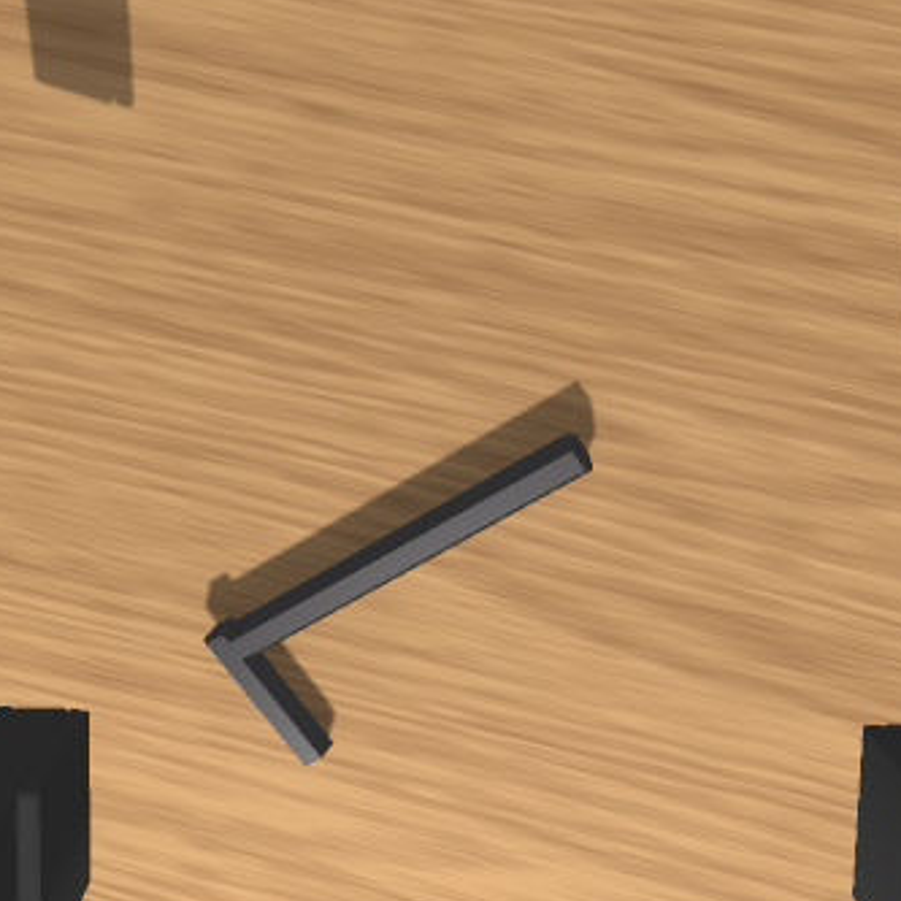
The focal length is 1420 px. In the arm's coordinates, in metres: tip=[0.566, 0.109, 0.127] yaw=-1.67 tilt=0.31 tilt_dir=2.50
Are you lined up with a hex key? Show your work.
Hex key: at (372, 574)
Going straight down, the gripper lands at: (508, 612)
Offset right in the image ≈ -0.019 m
Offset up in the image ≈ 0.007 m
Image right, in the arm's axes = (cos(yaw), sin(yaw)) = (cos(-1.67), sin(-1.67)) = (-0.099, -0.995)
Image up, in the arm's axes = (-sin(yaw), cos(yaw)) = (0.995, -0.099)
Move = offset right × image right + offset up × image up = -0.019 × (-0.099, -0.995) + 0.007 × (0.995, -0.099) = (0.009, 0.018) m
New position = tip + move = (0.566, 0.109) + (0.009, 0.018) = (0.575, 0.127) m
Length of the move = √(0.009² + 0.018²) = 0.02012 m
Lined up (within 0.02 m)? 0.02012 ≥ 0.02, so no
